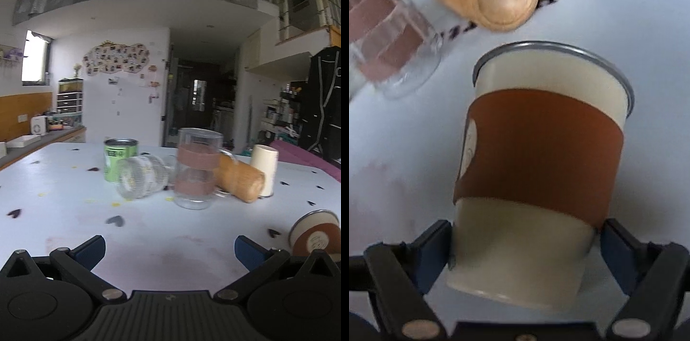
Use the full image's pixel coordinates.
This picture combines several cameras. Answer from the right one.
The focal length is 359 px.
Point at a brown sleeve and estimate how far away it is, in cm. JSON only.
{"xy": [541, 160], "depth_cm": 11.4}
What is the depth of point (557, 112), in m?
0.12
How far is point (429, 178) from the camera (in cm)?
23.8
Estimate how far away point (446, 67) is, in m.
0.31
